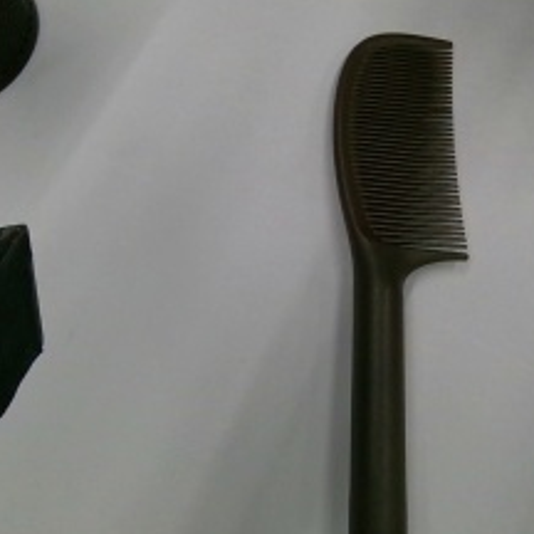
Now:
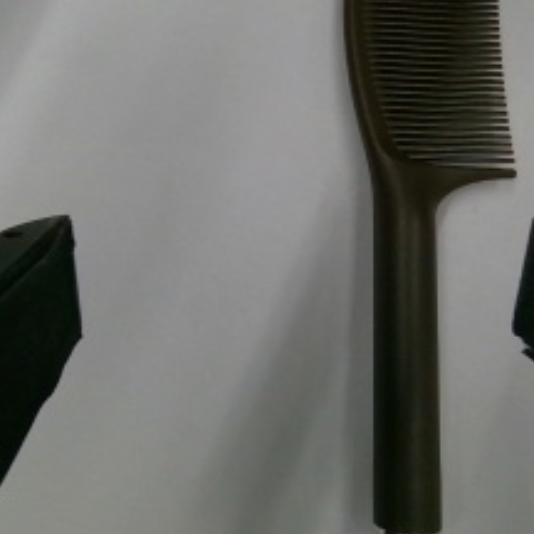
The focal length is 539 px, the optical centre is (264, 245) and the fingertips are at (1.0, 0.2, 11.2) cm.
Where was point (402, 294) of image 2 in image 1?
[375, 351]
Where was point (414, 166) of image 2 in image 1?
[385, 247]
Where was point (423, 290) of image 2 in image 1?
[393, 349]
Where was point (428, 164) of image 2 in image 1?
[397, 246]
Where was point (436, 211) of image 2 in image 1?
[404, 284]
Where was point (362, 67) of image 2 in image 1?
[345, 163]
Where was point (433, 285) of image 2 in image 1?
[402, 346]
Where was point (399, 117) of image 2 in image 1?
[374, 205]
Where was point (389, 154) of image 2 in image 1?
[366, 236]
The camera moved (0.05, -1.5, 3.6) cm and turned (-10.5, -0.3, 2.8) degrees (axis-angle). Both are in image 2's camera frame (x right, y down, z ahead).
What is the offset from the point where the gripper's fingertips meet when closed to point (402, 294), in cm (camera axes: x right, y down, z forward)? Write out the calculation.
Same point in image 1: (375, 351)
Lens distortion: small
Without the rotation = (375, 351) rotated by (10.5, 0.3, -2.8) degrees = (379, 245)
Disparity in y = 245 − 294 = -49 px
Pixels from centre = 245 − 245 = 0 px
Depth = (focal length × move down − pixels from centre × move ahead) / disparity = (539 × (-1.5) − 0 × 3.6) / (-49) = (-808.5 − 0) / (-49) = -808.5 / (-49) = 16.5 cm
Right of the camera = (x − centre x) × depth / focal length = (402 − 264) × 16.5 / 539 = 4.2 cm
Down from the camera = (y − centre y) × depth / focal length = (294 − 245) × 16.5 / 539 = 1.5 cm
Offset = (right, down, depth) − fingertips = (4.2, 1.5, 16.5) − (1.0, 0.2, 11.2) = (3.2, 1.3, 5.3) cm
Between the fingers? no
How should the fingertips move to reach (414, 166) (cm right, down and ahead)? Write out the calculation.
Same point in image 1: (385, 247)
Lens distortion: small
Without the rotation = (385, 247) rotated by (10.5, 0.3, -2.8) degrees = (388, 141)
Disparity in x = 388 − 414 = -26 px
Pixels from centre = 388 − 264 = 124 px
Depth = (focal length × move right − pixels from centre × move ahead) / disparity = (539 × 0.05 − 124 × 3.6) / (-26) = (26.95 − 446.4) / (-26) = -419.45 / (-26) = 16.1 cm
Right of the camera = (x − centre x) × depth / focal length = (414 − 264) × 16.1 / 539 = 4.5 cm
Down from the camera = (y − centre y) × depth / focal length = (166 − 245) × 16.1 / 539 = -2.4 cm
Offset = (right, down, depth) − fingertips = (4.5, -2.4, 16.1) − (1.0, 0.2, 11.2) = (3.5, -2.6, 4.9) cm
Between the fingers? no
